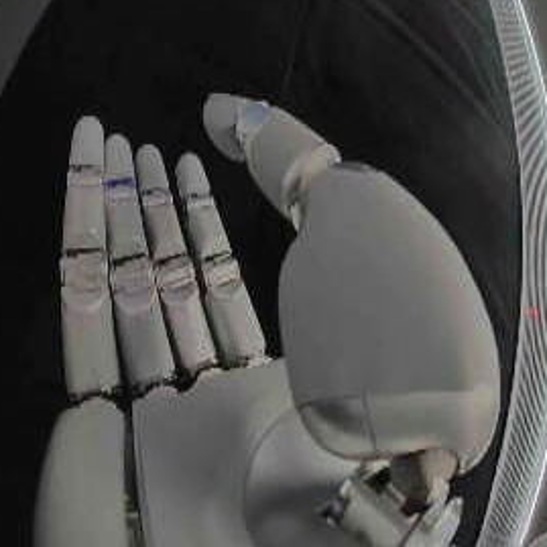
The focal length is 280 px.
If you measured straight from the spot at (460, 175) to the spot at (491, 236) with a ruler, what would you get?
31.0 centimetres
distance from camera to the spot at (493, 157)?
101.1 centimetres
need distance the spot at (491, 200) to the spot at (440, 161)
41.2 centimetres
hey which is further back, the spot at (440, 161) or the spot at (491, 200)
The spot at (491, 200)
The spot at (472, 108) vs the spot at (495, 68): is the first one farther from the camera? True or false?
False
From the camera, how far is the spot at (491, 236)?
98.9 centimetres
Determine whether the spot at (460, 175) is located at a distance greater than 150 centimetres from the camera. True or false?
False
